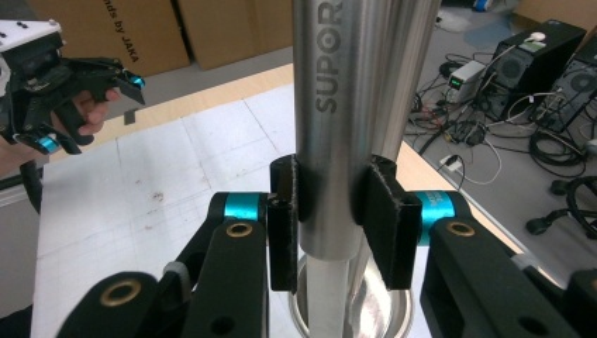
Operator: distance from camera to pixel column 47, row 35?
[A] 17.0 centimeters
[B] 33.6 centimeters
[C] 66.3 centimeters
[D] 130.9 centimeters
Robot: B
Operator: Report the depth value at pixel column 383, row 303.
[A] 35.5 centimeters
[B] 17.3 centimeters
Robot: A
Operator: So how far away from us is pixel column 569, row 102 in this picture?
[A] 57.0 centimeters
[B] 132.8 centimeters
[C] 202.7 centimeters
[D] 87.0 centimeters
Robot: B
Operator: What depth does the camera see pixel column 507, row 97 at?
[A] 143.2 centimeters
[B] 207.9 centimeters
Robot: A
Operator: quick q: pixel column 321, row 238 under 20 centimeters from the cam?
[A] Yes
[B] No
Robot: A
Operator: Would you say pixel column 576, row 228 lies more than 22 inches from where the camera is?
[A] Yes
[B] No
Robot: A
